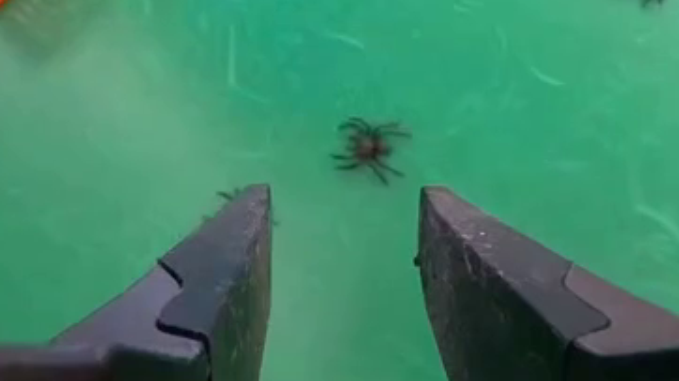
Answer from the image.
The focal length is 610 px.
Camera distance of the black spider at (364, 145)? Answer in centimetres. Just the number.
27.2

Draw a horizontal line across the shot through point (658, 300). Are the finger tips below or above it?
above

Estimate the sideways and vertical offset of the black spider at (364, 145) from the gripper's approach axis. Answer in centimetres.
1.7 to the right, 5.2 down

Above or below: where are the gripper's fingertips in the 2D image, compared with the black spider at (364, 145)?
below

